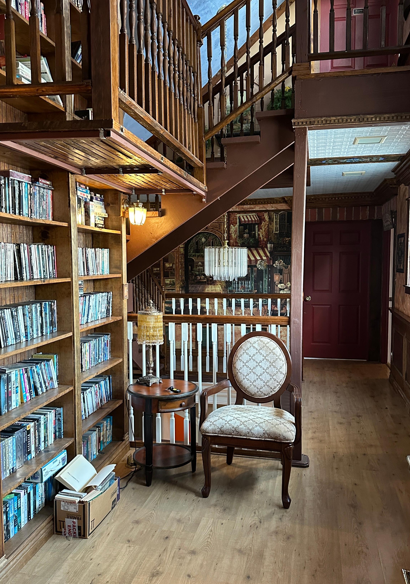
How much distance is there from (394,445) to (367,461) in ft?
1.50

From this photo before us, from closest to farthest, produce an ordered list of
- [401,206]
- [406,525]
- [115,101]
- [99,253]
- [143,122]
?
1. [115,101]
2. [143,122]
3. [406,525]
4. [99,253]
5. [401,206]

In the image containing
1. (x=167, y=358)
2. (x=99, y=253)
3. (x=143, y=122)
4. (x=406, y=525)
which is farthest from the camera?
(x=167, y=358)

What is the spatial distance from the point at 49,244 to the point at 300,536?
233cm

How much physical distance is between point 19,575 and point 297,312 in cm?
237

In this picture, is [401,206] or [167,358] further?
[167,358]

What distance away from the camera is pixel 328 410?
15.6ft

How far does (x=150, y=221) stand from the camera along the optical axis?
4013 mm

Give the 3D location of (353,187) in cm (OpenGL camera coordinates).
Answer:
(206, 144, -613)

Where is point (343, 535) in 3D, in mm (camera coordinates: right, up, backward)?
(804, -1410, -2583)

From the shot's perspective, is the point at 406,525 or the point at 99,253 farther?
the point at 99,253

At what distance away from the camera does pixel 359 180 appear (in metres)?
5.58

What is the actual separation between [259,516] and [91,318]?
70.6 inches

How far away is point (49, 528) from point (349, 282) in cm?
565

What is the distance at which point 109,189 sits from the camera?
3.57 m

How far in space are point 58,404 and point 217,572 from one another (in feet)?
4.60

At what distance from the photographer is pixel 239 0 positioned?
334cm

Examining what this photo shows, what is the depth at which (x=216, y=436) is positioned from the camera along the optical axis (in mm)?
2983

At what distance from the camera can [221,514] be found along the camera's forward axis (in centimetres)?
283

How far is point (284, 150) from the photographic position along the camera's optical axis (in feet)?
12.1

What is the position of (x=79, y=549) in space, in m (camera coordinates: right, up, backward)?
(-0.69, -1.42, -2.52)

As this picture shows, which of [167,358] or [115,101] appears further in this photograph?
[167,358]

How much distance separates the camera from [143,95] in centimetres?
214
